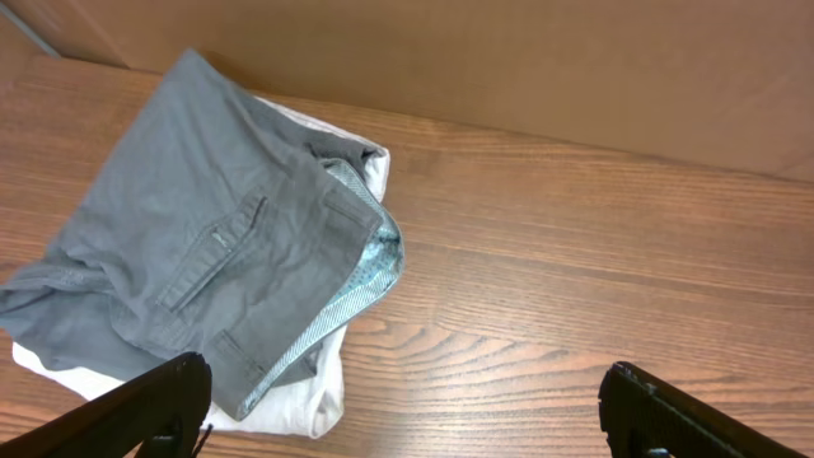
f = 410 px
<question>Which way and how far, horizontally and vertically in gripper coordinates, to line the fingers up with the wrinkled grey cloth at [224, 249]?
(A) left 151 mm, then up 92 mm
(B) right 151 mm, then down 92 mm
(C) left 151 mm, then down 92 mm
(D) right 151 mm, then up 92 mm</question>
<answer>(C)</answer>
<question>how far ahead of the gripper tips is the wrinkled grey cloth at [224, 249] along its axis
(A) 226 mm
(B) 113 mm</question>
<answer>(A)</answer>
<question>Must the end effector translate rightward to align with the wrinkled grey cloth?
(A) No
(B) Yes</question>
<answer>(A)</answer>
